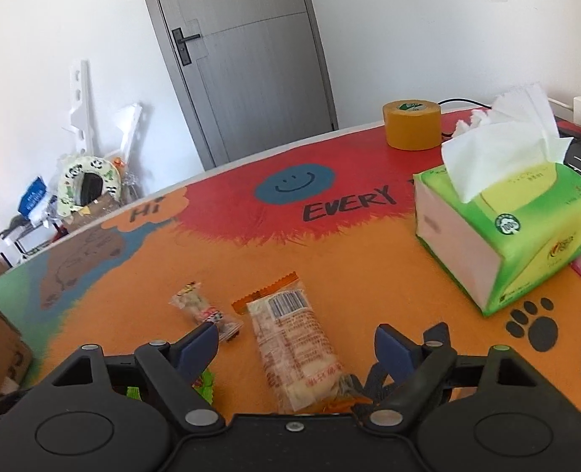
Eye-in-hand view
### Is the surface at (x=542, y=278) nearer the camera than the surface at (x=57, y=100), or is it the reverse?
The surface at (x=542, y=278).

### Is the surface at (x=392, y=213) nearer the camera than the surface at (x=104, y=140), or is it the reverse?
The surface at (x=392, y=213).

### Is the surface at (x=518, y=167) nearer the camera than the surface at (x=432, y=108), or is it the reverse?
The surface at (x=518, y=167).

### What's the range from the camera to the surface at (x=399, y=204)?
~0.285 m.

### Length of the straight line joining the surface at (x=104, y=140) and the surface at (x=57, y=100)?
~0.424 m.

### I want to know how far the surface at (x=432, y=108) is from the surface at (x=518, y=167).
~0.233 m.

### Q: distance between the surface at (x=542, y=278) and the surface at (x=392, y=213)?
~0.147 m.

